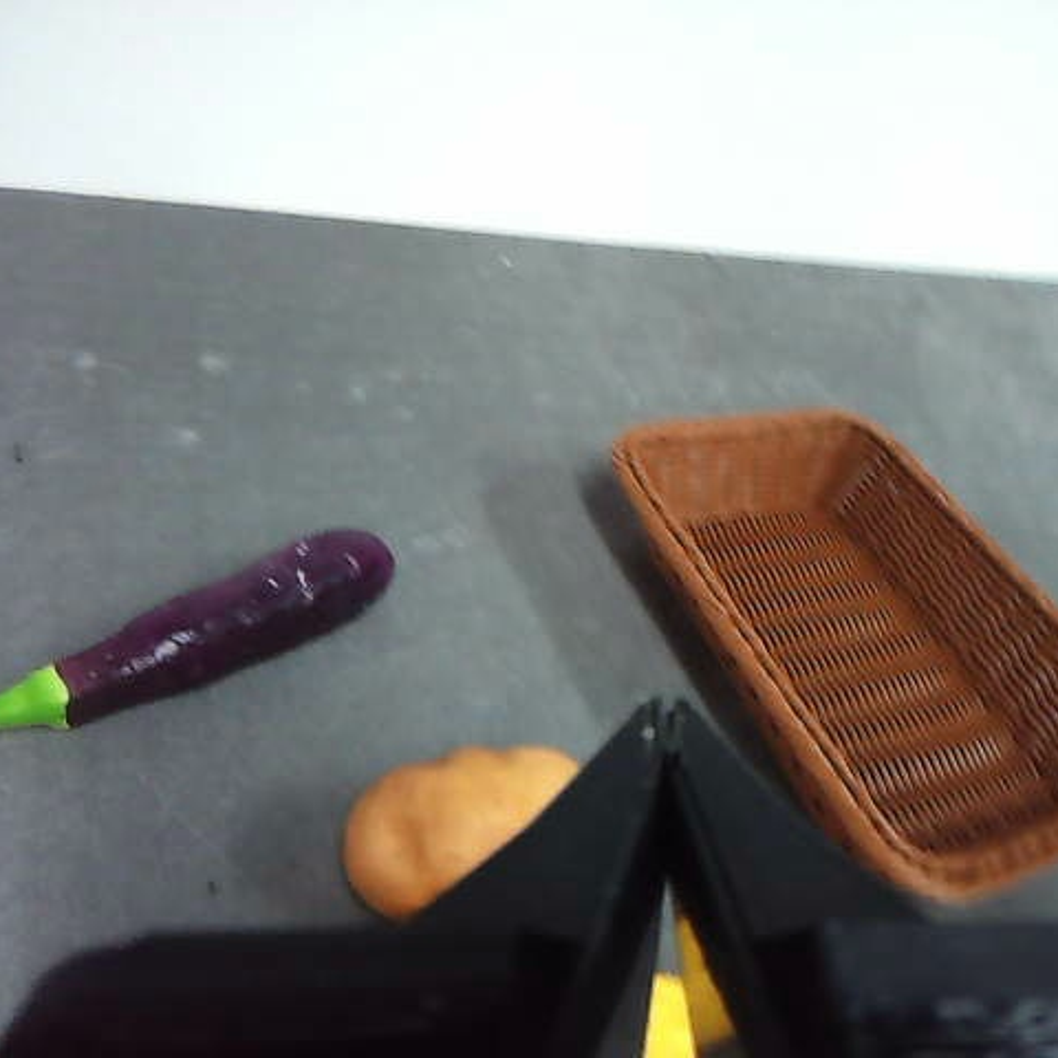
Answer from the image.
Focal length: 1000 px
1. Does the eggplant surpass 0.7 inches in width?
Yep.
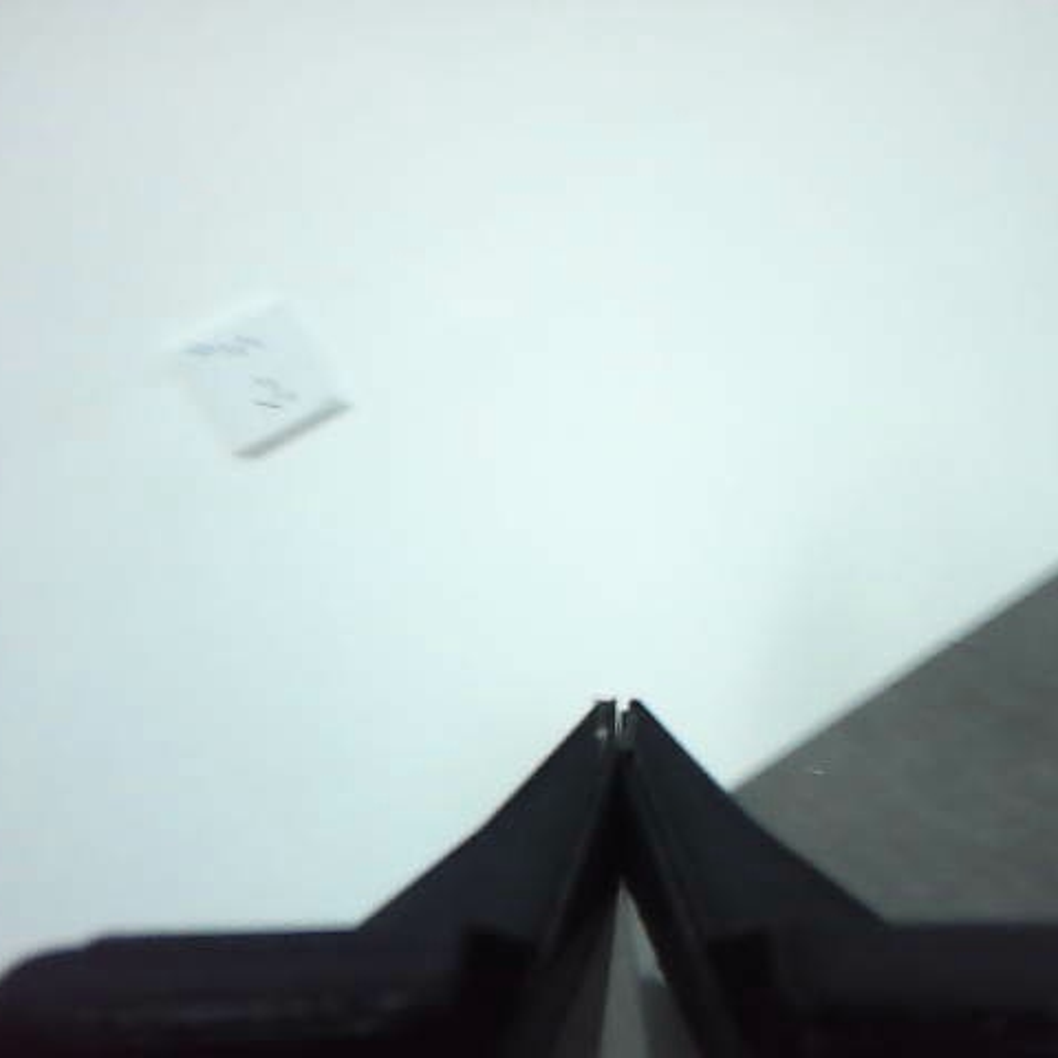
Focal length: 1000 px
2. Does the socket surpass 5 inches in width?
Nope.
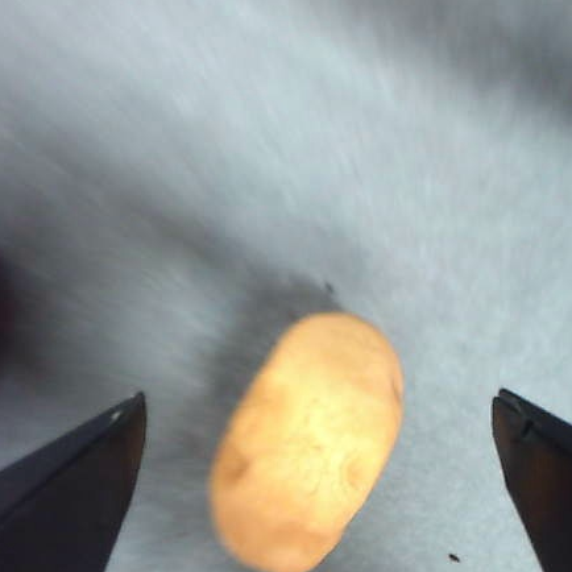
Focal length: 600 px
3. Does the potato surpass 3.4 inches in width?
Nope.
